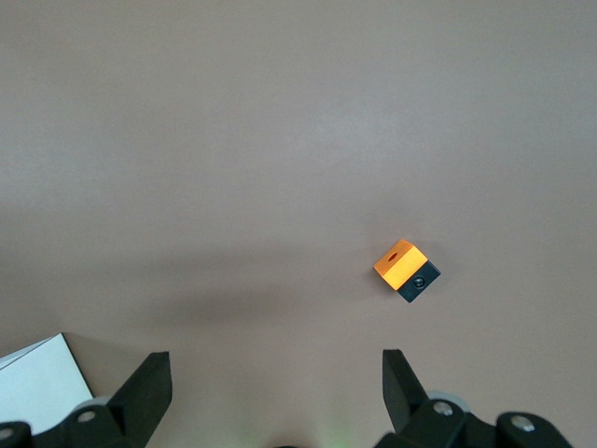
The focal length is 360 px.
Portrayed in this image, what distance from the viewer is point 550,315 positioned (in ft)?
2.15

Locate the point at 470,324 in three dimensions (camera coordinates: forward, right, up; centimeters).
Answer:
(65.9, 31.2, -18.2)

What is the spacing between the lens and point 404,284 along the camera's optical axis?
0.57m

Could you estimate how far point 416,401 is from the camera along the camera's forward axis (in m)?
0.12

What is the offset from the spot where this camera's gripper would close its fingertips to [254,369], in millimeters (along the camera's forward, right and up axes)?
(511, -76, -209)

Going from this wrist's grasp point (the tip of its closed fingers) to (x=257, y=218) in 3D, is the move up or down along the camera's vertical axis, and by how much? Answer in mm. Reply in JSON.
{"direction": "up", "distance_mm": 71}

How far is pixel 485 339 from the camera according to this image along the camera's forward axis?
2.172 ft

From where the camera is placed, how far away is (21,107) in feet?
2.02

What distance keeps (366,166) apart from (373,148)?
0.03 m

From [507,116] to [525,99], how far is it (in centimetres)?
4.0

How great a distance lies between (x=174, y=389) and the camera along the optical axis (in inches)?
26.77

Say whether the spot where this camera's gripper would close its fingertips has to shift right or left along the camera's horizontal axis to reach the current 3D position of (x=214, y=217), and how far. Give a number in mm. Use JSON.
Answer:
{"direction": "left", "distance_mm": 142}

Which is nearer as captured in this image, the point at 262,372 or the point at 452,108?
the point at 452,108

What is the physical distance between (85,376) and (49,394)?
0.09m

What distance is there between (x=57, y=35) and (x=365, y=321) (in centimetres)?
72.5

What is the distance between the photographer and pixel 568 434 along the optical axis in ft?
2.25

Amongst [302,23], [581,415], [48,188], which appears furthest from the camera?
[581,415]

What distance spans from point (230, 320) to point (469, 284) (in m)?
0.44

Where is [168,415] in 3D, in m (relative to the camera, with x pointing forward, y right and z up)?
(0.687, -0.254, -0.365)

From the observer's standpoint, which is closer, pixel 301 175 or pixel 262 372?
pixel 301 175

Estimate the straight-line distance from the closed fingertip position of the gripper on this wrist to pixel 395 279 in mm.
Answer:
440

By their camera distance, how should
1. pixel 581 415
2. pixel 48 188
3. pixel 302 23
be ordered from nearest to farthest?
1. pixel 302 23
2. pixel 48 188
3. pixel 581 415

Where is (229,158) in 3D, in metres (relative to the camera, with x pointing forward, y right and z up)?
(0.626, -0.124, 0.116)

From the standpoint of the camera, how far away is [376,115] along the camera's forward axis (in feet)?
2.01

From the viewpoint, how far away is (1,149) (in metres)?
0.63

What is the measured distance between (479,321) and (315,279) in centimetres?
31.2

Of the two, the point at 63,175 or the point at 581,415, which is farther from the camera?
the point at 581,415
